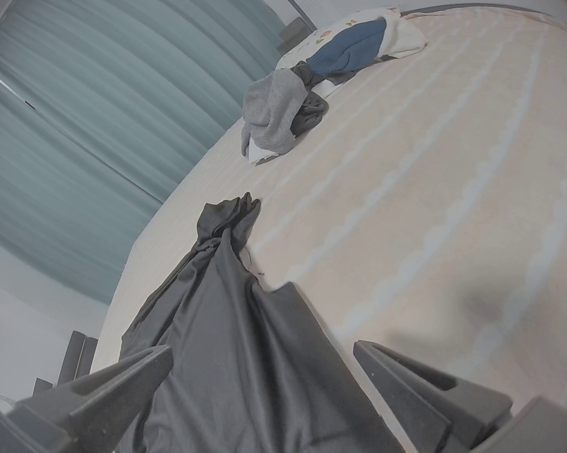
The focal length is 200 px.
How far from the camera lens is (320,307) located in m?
0.16

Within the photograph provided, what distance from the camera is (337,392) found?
3.94 inches

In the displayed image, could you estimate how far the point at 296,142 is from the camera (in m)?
0.38

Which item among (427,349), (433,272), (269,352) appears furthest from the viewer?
(269,352)

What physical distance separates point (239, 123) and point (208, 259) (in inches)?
36.80

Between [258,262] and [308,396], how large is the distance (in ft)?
0.52

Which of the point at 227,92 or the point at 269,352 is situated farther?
the point at 227,92

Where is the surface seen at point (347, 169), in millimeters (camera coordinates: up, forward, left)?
(71, 244, -80)

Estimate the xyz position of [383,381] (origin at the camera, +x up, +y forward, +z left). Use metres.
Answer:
(-0.060, 0.062, -0.043)

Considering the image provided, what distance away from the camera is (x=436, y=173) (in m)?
0.16

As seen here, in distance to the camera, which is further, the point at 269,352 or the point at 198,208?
the point at 198,208

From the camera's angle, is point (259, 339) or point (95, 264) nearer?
point (259, 339)

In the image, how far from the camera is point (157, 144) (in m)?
1.25

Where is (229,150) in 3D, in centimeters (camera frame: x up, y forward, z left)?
(30.0, 73.6, 20.5)

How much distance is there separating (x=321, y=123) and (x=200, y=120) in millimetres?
1277

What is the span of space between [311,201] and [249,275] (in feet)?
0.39

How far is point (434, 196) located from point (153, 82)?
5.414 feet

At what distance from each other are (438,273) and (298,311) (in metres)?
0.11

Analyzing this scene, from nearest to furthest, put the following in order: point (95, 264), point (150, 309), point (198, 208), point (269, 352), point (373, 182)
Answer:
1. point (269, 352)
2. point (373, 182)
3. point (150, 309)
4. point (198, 208)
5. point (95, 264)

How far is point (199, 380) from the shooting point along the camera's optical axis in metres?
0.17

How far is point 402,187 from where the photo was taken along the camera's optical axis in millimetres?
180

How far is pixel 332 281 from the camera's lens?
0.556 ft

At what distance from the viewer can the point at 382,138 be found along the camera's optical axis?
23.5 centimetres
